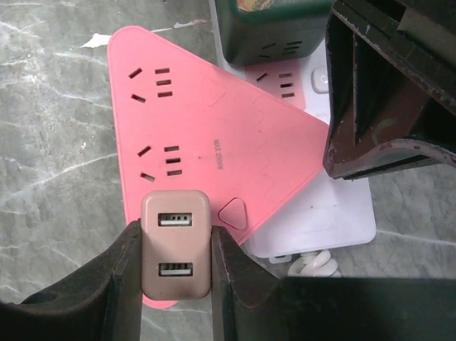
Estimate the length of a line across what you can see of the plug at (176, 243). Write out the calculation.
Physical span ≈ 3.9 cm
Edges: (176, 190), (176, 299)
Span in pixels = 299 − 190 = 109 px
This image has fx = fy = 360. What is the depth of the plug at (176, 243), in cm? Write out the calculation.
Distance = focal length × physical span ÷ span in pixels = 360 × 3.9 ÷ 109 = 12.9 cm
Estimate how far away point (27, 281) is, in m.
0.242
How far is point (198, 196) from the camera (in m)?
0.132
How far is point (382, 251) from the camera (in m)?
0.247
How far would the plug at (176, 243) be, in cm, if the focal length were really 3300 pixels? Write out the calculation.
Distance = focal length × physical span ÷ span in pixels = 3300 × 3.9 ÷ 109 = 118.1 cm
